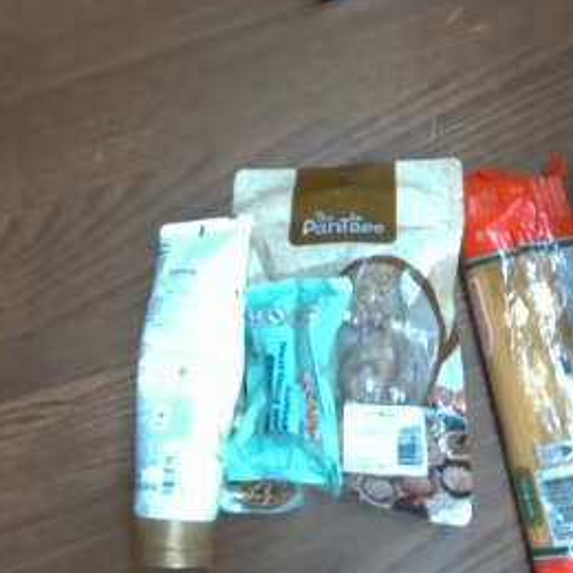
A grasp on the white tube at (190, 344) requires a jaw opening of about 0.062 metres.
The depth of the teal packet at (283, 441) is 0.424 metres.
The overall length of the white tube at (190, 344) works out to 0.214 metres.
